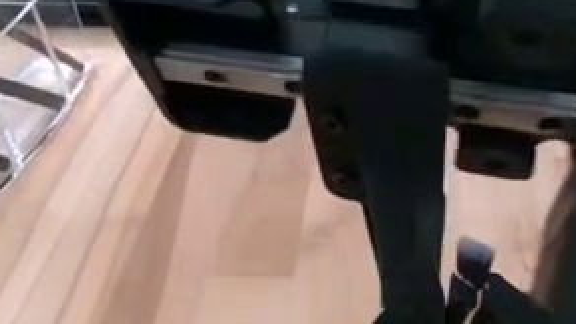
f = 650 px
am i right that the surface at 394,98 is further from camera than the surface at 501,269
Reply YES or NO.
NO
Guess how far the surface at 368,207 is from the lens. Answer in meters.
0.133 metres
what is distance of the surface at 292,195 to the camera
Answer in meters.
0.398 metres
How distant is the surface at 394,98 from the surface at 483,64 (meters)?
0.028 metres
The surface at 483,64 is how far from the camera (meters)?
0.142 metres
